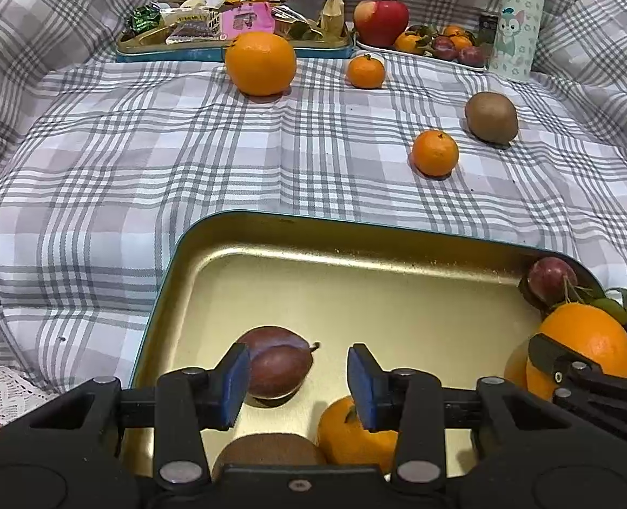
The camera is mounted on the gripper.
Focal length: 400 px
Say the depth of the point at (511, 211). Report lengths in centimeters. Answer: 30.3 centimeters.
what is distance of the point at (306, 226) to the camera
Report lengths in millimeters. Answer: 261 millimeters.
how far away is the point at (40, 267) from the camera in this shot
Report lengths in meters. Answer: 0.247 meters.
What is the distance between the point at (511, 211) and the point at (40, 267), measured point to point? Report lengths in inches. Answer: 14.5 inches.
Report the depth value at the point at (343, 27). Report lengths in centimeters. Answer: 46.8 centimeters.
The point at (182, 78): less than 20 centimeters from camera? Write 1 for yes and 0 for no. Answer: 0
